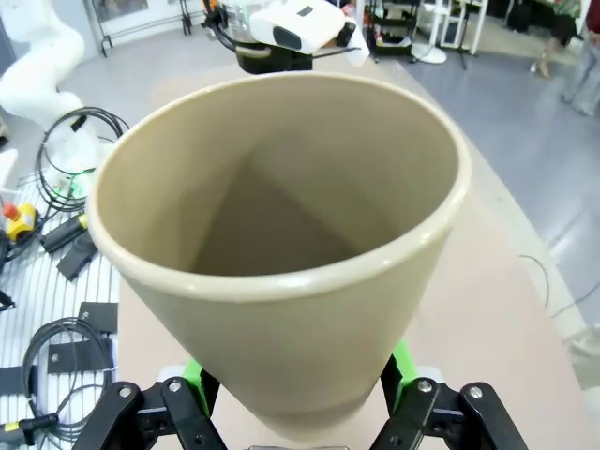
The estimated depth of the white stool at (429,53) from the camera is 101in.
